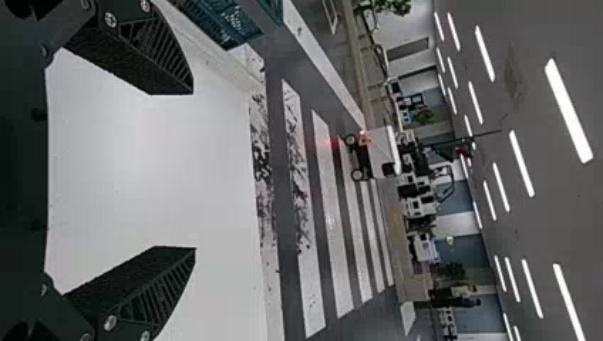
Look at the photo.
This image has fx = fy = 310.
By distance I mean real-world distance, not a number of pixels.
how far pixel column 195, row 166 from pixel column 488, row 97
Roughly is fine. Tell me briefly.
Close to 7.8 m.
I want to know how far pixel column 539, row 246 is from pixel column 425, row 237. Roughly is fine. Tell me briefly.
Roughly 3.3 m.
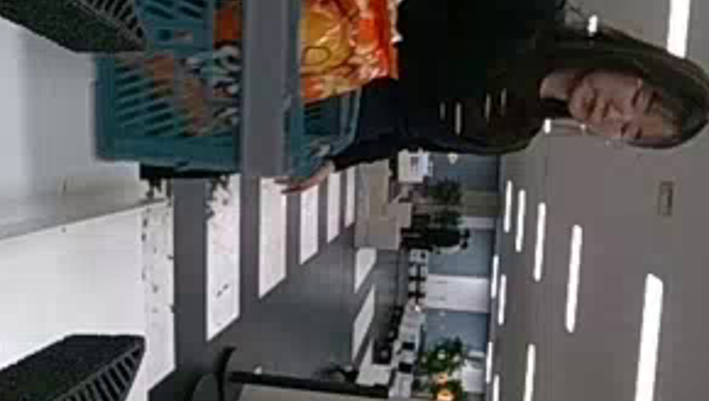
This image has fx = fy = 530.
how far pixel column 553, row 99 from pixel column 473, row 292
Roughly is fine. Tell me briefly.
Close to 14.3 m.
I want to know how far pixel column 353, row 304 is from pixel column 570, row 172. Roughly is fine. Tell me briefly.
Roughly 3.3 m.
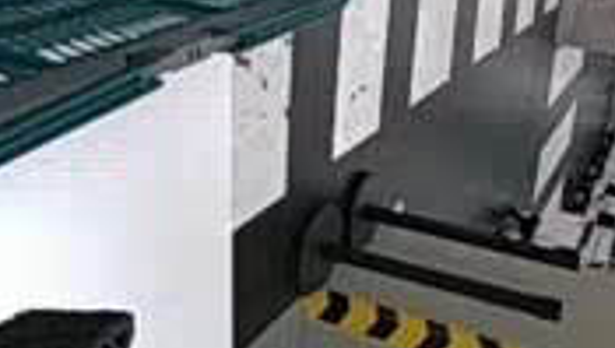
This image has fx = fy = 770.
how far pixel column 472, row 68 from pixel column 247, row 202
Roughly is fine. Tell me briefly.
Close to 2.2 m.
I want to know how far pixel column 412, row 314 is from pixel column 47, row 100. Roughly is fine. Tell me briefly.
Roughly 2.6 m.
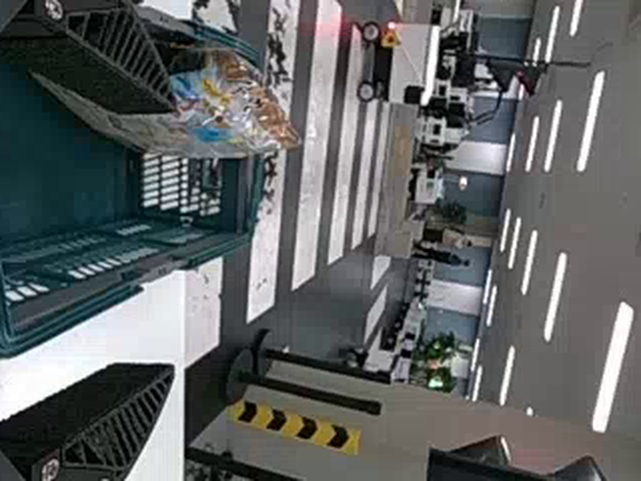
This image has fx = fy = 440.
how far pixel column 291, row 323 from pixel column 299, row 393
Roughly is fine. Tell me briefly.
Close to 1.1 m.
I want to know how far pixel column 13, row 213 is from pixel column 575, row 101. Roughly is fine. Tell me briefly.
Roughly 7.7 m.
